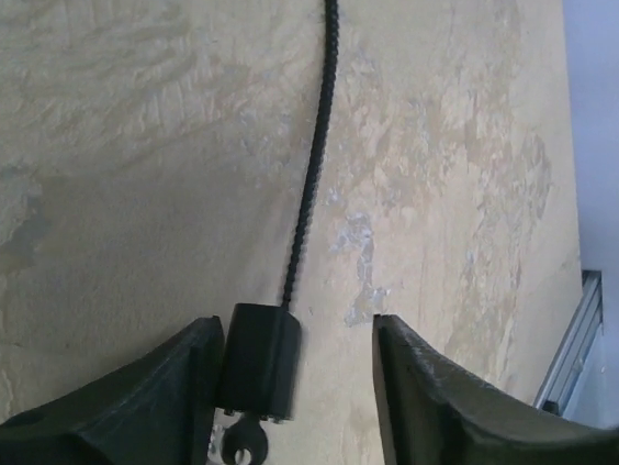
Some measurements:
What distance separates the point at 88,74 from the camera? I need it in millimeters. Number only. 132
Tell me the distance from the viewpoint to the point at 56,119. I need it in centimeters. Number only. 12.7
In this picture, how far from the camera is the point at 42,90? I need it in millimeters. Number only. 124
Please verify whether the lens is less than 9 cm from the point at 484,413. Yes
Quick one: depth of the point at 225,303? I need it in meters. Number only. 0.171
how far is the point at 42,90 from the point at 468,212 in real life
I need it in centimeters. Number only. 25.3
